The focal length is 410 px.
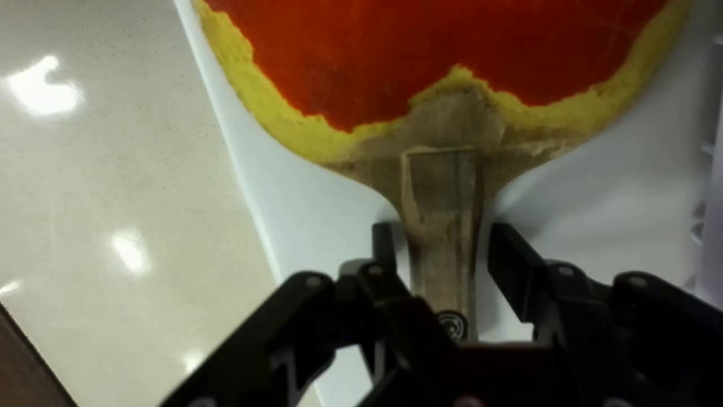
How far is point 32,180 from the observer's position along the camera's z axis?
3.807 ft

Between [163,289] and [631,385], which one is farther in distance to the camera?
[163,289]

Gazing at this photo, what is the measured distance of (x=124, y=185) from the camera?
3.780 feet

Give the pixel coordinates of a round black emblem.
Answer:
(452,325)

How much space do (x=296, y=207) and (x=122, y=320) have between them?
57.73 inches

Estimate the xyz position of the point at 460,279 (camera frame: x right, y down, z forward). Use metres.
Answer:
(0.034, 0.027, 0.150)

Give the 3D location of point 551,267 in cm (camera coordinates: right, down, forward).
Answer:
(5.7, 1.9, 12.7)

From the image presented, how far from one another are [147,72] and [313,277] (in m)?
1.096

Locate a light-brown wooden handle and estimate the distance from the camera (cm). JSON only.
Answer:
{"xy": [443, 271], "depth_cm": 14.9}

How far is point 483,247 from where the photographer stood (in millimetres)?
156

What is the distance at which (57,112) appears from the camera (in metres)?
1.072

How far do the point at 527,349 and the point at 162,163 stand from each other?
3.900 feet

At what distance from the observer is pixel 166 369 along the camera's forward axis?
1.423 m

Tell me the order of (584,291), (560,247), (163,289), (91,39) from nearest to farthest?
(584,291)
(560,247)
(91,39)
(163,289)

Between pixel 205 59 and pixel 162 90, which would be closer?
pixel 205 59

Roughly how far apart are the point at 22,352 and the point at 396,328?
1.839m

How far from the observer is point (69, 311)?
1349 millimetres

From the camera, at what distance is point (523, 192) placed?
0.149 meters

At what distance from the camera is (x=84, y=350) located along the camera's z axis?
1416 mm
